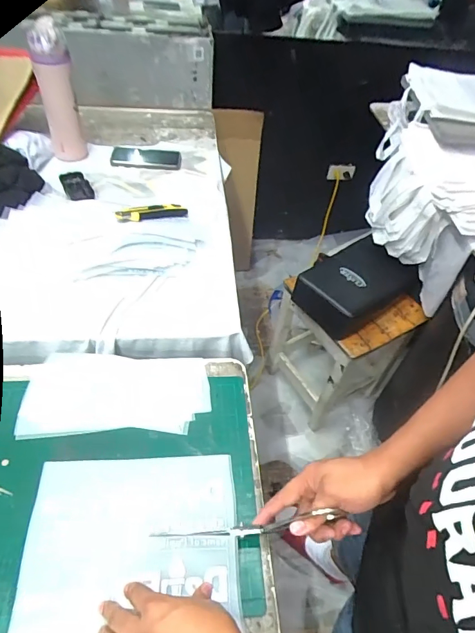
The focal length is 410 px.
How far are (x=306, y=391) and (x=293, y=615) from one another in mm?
620

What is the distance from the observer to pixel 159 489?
508mm

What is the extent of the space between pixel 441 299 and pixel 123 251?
2.631 feet

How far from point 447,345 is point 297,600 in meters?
0.781

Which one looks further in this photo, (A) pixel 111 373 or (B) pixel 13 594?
(A) pixel 111 373

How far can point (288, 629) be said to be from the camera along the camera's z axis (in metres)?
1.058

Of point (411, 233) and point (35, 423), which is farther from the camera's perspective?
point (411, 233)

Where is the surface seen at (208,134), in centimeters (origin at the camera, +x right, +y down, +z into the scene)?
(-8.2, -51.0, 115.6)

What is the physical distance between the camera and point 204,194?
0.943 metres

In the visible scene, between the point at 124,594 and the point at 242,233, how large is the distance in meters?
1.585

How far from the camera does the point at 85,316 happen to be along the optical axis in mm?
745

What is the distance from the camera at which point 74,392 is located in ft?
1.947

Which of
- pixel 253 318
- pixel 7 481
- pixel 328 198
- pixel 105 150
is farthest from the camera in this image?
pixel 328 198

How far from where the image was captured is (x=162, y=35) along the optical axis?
53.93 inches

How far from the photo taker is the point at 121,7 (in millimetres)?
2191

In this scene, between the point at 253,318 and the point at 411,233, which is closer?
the point at 411,233

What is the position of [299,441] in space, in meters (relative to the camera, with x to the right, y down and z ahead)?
(0.208, 0.420, 1.387)

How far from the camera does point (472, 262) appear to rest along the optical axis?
0.946 metres

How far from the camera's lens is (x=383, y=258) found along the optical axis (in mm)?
1182

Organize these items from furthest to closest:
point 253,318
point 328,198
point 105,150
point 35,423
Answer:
point 328,198 → point 253,318 → point 105,150 → point 35,423

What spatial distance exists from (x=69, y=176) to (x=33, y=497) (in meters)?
0.692

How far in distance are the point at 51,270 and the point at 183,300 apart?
0.805 ft

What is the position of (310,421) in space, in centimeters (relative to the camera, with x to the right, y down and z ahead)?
(24.7, 35.4, 140.0)
